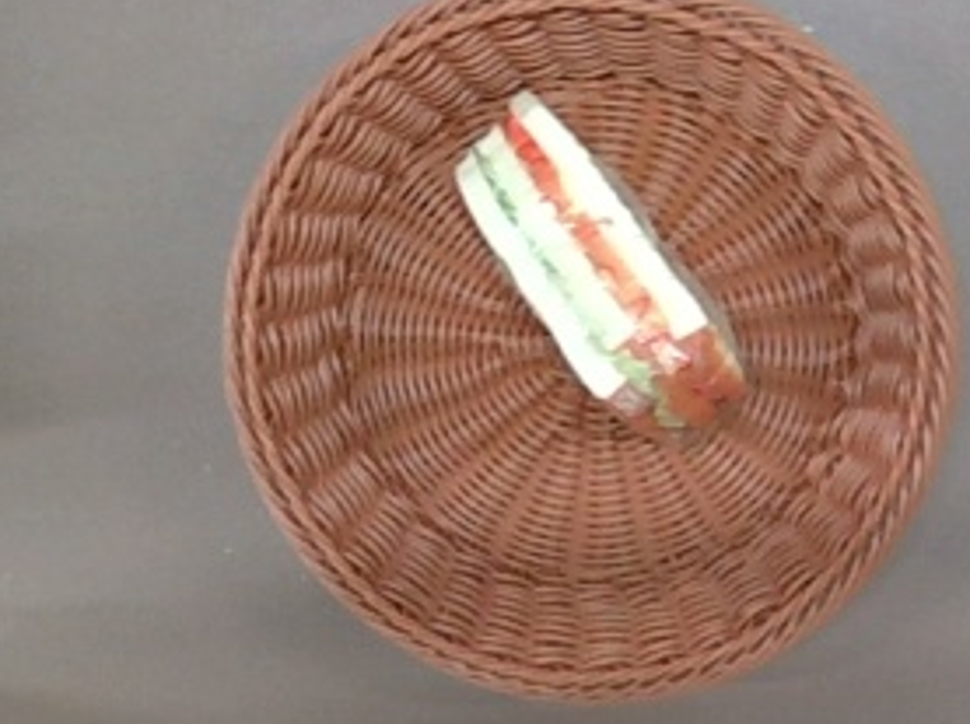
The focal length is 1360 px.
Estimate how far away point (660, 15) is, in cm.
51.7
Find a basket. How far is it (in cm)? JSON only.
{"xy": [555, 554], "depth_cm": 60.5}
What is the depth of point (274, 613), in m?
0.62
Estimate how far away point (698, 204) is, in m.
0.57
